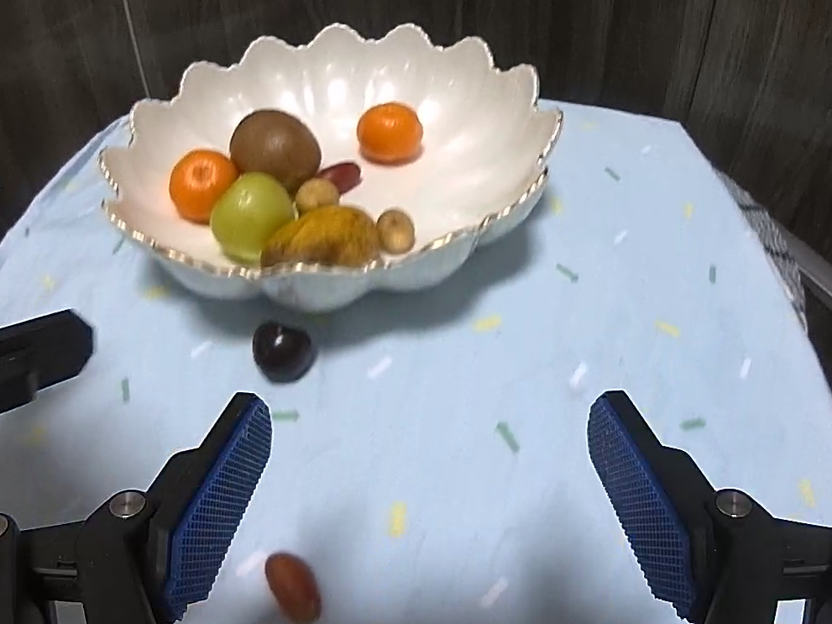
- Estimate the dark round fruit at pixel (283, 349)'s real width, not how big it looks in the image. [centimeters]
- Approximately 3 centimeters.
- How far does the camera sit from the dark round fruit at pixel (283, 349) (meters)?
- Approximately 0.23 meters.
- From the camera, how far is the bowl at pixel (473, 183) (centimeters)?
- Approximately 33 centimeters.
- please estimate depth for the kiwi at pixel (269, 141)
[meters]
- Approximately 0.30 meters.
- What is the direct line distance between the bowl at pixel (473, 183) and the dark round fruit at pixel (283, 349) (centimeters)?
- Approximately 17 centimeters.
